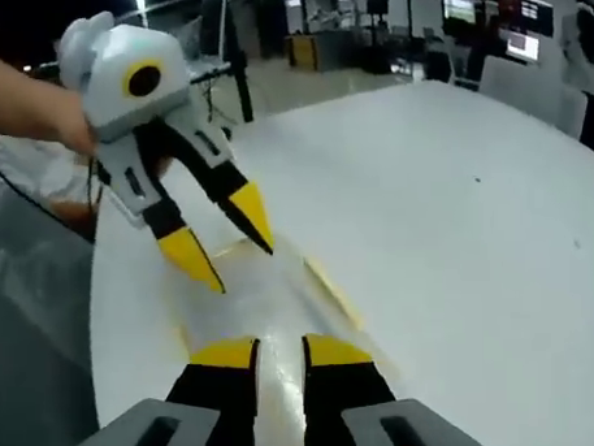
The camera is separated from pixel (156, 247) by 34 cm.
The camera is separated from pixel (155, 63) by 13 cm.
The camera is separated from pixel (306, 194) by 40 cm.
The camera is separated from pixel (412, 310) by 24 cm.
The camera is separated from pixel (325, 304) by 26 cm.
